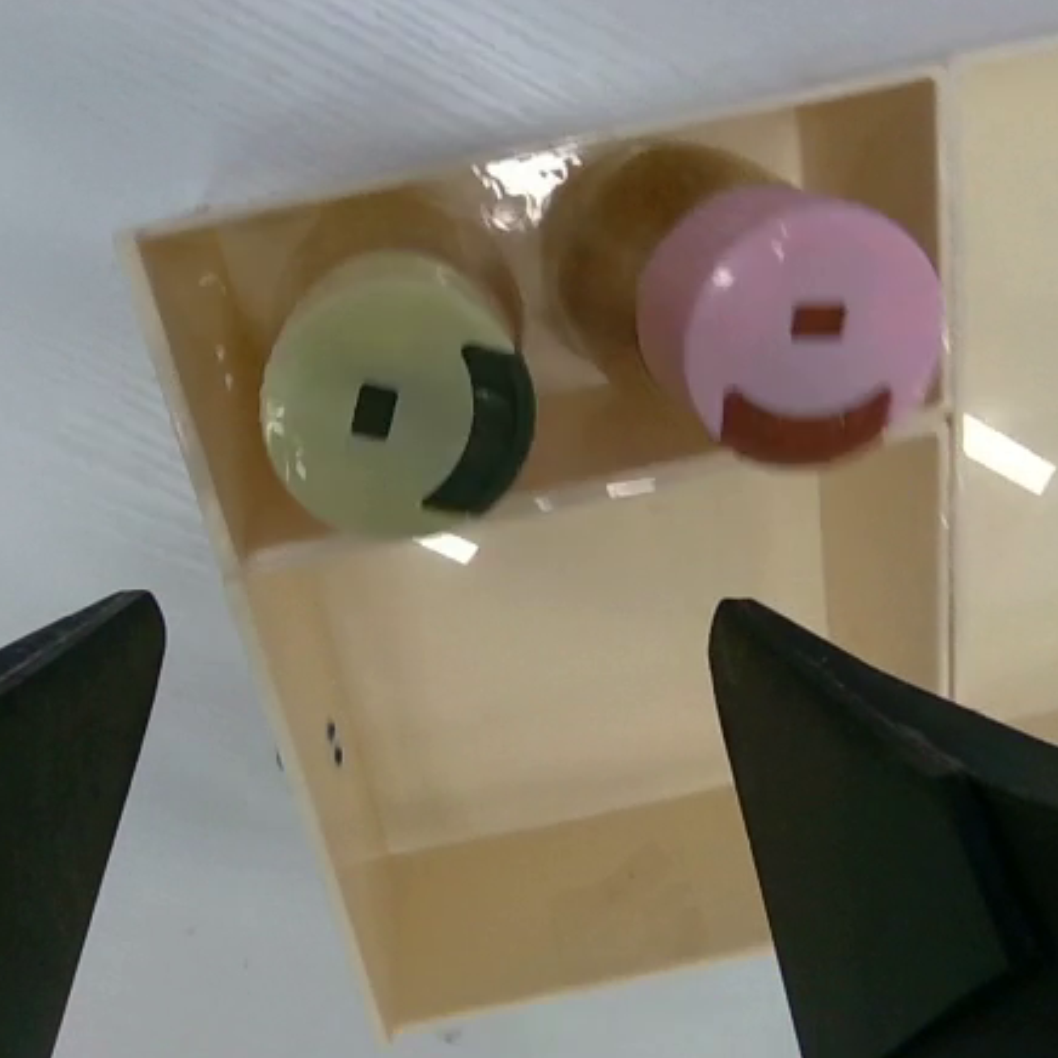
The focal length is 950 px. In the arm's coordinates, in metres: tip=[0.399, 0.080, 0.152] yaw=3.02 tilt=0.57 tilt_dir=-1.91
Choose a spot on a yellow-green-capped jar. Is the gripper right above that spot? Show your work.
Yellow-green-capped jar: pixel (384, 406)
Going straight down, the gripper lands at: (390, 421)
Error right in the image ≈ -0.006 m
Error up in the image ≈ 0.028 m
Image right, in the arm's axes = (cos(yaw), sin(yaw)) = (cos(3.02), sin(3.02)) = (-0.993, 0.121)
Image up, in the arm's axes = (-sin(yaw), cos(yaw)) = (-0.121, -0.993)
Move = error right × image right + error up × image up = -0.006 × (-0.993, 0.121) + 0.028 × (-0.121, -0.993) = (0.003, -0.029) m
Target = tip + move = (0.399, 0.080) + (0.003, -0.029) = (0.402, 0.051) m
Distance to move = √(0.003² + (-0.029)²) = 0.029 m
Lined up (within 0.02 m)? 0.029 ≥ 0.02, so no
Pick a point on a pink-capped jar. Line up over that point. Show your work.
Pink-capped jar: pixel (792, 316)
Going straight down, the gripper lands at: (390, 421)
Error right in the image ≈ 0.061 m
Error up in the image ≈ 0.043 m
Image right, in the arm's axes = (cos(yaw), sin(yaw)) = (cos(3.02), sin(3.02)) = (-0.993, 0.121)
Image up, in the arm's axes = (-sin(yaw), cos(yaw)) = (-0.121, -0.993)
Move = error right × image right + error up × image up = 0.061 × (-0.993, 0.121) + 0.043 × (-0.121, -0.993) = (-0.066, -0.035) m
Target = tip + move = (0.399, 0.080) + (-0.066, -0.035) = (0.333, 0.045) m
Distance to move = √((-0.066)² + (-0.035)²) = 0.075 m
Lined up to begin with (within 0.02 m)? 0.075 ≥ 0.02, so no
